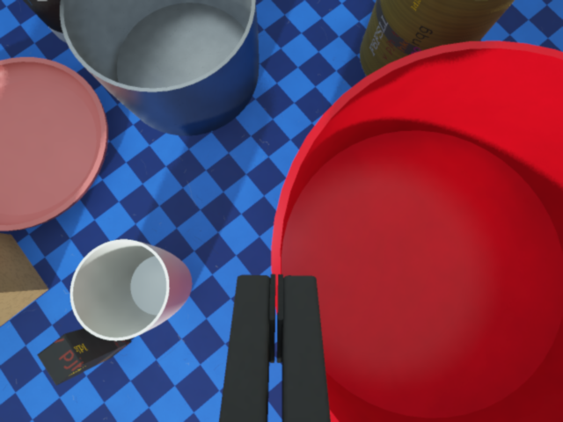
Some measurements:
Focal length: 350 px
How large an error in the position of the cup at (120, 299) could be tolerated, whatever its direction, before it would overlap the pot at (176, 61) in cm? ~8.5 cm
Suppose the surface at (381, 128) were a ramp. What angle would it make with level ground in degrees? ~90 deg
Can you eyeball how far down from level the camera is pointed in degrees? ~80 deg
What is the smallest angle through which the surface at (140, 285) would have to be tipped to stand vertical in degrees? ~90 deg
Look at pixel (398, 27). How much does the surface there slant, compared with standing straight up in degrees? ~0 deg
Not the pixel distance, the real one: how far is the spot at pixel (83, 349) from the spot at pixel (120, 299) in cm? ~4.2 cm
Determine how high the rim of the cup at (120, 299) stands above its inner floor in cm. ~6.2 cm
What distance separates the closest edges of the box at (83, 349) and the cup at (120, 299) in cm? ~1.3 cm
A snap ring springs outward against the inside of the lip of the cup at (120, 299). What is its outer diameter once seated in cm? ~5.0 cm
